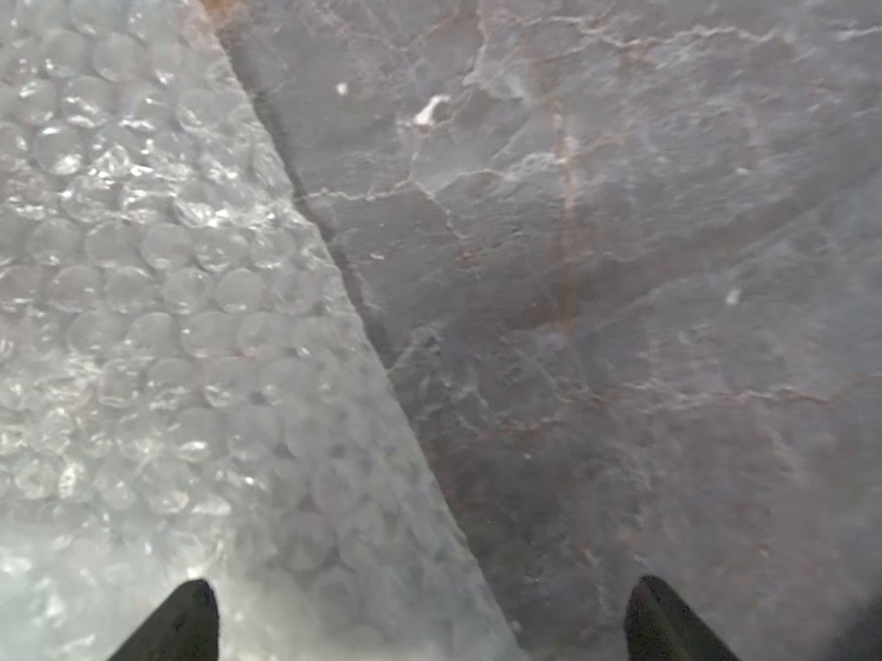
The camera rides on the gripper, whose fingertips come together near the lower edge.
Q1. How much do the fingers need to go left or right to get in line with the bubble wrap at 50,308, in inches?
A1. For the bubble wrap at 50,308: 3.4in left.

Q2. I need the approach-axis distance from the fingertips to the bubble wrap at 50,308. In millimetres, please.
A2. About 55mm, forward only.

